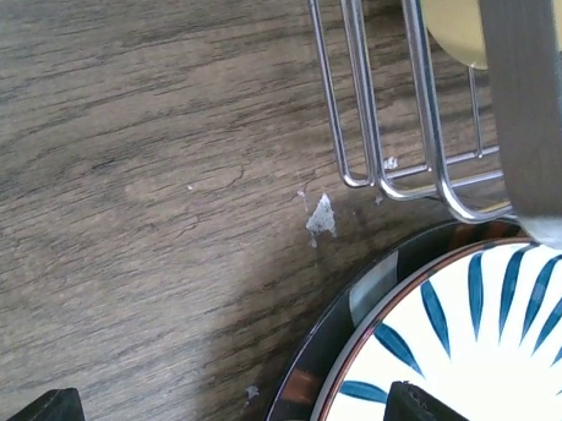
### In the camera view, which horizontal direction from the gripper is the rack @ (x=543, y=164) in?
right

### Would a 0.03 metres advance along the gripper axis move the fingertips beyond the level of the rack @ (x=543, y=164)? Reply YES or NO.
YES

